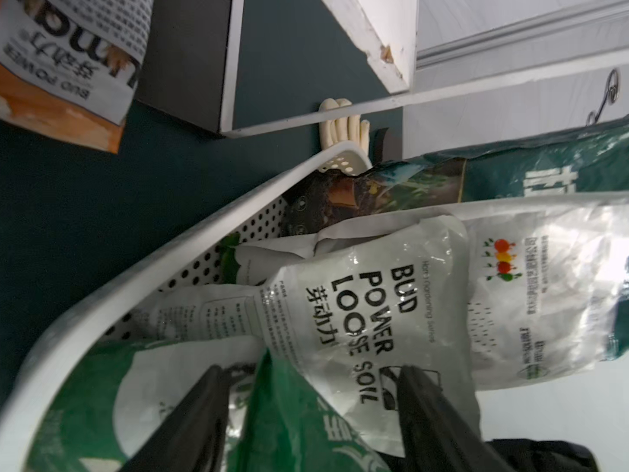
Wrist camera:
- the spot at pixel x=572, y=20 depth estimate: 56 centimetres
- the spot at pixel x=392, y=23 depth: 13 centimetres
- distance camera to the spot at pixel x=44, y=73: 11 centimetres
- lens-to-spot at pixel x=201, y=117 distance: 23 centimetres
